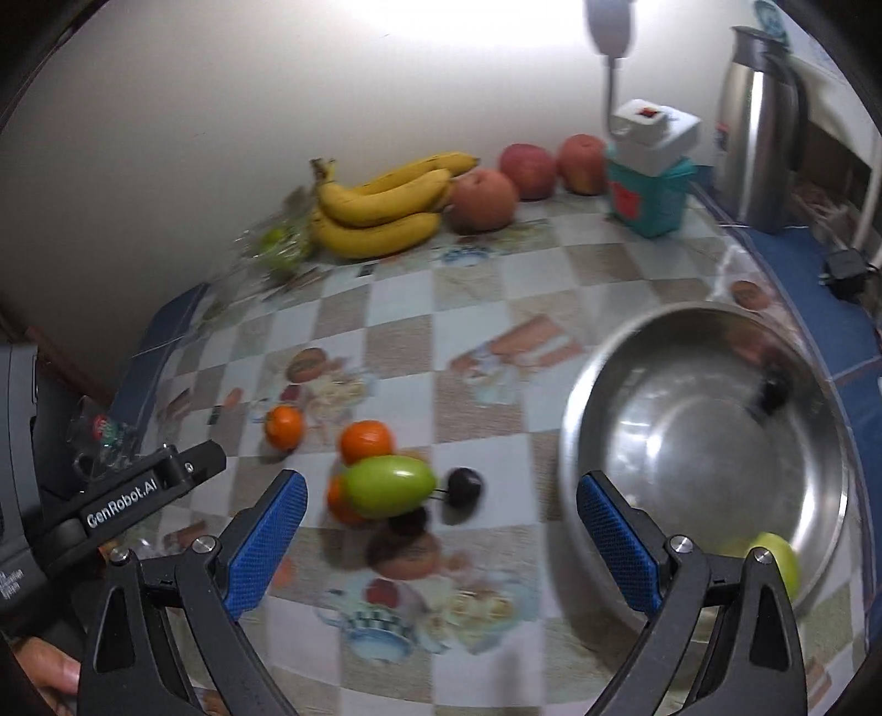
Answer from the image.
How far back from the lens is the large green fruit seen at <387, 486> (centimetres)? 17.3 centimetres
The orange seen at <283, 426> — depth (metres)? 0.248 metres
